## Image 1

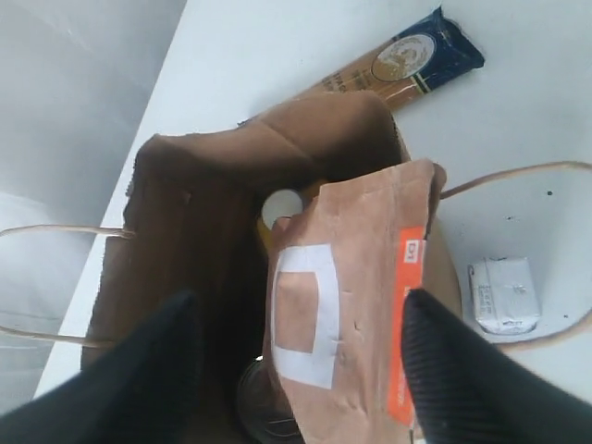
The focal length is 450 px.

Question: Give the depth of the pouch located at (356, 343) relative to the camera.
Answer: From where the picture was taken, the pouch located at (356, 343) is about 20.5 centimetres away.

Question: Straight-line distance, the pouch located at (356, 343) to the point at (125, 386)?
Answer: The point at (125, 386) lies at a distance from the pouch located at (356, 343) of about 14.6 centimetres.

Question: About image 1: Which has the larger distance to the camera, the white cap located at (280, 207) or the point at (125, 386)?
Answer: Between the white cap located at (280, 207) and the point at (125, 386), the greater distance from the camera belongs to the white cap located at (280, 207).

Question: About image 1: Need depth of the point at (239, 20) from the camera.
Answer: The point at (239, 20) is at a depth of 71.2 centimetres.

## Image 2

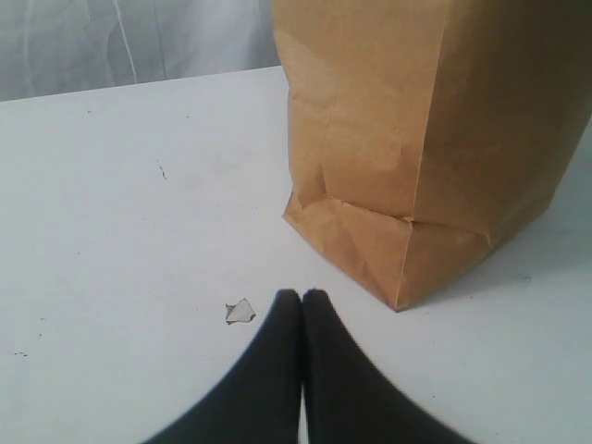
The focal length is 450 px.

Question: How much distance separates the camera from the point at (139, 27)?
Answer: The picture puts the point at (139, 27) at a depth of 67.1 centimetres.

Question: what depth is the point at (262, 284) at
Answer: In camera coordinates, the point at (262, 284) has a depth of 33.7 centimetres.

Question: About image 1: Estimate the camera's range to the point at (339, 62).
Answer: The point at (339, 62) is at a depth of 59.8 centimetres.

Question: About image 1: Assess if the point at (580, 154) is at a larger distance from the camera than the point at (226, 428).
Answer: yep

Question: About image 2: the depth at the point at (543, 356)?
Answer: Looking through the camera, the point at (543, 356) is about 29.5 centimetres away.

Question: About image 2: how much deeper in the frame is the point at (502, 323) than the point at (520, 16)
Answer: Relative to the camera, the point at (502, 323) is deeper than the point at (520, 16) by 10.3 centimetres.

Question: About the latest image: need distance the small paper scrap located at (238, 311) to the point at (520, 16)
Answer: The direct distance between the small paper scrap located at (238, 311) and the point at (520, 16) works out to 23.8 centimetres.

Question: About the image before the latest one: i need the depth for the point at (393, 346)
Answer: Seen from the camera, the point at (393, 346) lies at a depth of 17.7 centimetres.

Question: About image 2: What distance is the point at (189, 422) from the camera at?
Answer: The camera is separated from the point at (189, 422) by 6.3 centimetres.

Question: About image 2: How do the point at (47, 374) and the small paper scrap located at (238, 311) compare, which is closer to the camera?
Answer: When the point at (47, 374) and the small paper scrap located at (238, 311) are compared by distance to the camera, the closer is the point at (47, 374).

